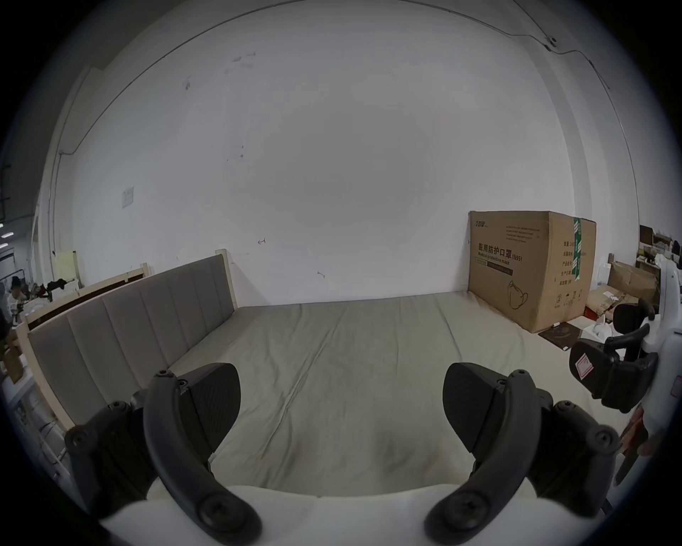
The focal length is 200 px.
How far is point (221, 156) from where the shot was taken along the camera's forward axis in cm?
97.5

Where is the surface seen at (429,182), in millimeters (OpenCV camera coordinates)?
(496, -515, 1000)

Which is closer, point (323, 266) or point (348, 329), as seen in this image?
point (348, 329)

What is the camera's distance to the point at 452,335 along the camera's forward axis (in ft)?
2.234

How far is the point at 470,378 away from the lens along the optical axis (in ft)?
0.223

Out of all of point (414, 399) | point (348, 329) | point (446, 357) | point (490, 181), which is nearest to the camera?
point (414, 399)

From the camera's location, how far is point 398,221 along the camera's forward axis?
41.94 inches

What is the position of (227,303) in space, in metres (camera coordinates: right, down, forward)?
(-0.671, 0.171, 1.063)

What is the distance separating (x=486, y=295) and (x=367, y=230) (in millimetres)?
766

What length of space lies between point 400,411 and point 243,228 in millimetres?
1167

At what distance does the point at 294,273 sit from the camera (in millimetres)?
1149

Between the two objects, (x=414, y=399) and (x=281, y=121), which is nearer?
(x=414, y=399)

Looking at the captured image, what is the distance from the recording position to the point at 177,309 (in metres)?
0.660

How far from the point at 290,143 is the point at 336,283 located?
0.858m

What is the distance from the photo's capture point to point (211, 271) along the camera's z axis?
947mm

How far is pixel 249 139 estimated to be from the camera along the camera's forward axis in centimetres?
95.7

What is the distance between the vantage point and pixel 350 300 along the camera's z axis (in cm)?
114.5

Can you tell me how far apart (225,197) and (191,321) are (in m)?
0.744

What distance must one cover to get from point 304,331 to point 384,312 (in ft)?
1.295

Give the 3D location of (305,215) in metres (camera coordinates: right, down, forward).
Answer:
(-0.199, -0.322, 1.071)

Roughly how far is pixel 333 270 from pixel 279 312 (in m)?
0.381

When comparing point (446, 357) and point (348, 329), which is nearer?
point (446, 357)

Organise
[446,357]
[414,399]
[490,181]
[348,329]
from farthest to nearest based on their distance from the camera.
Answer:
1. [490,181]
2. [348,329]
3. [446,357]
4. [414,399]
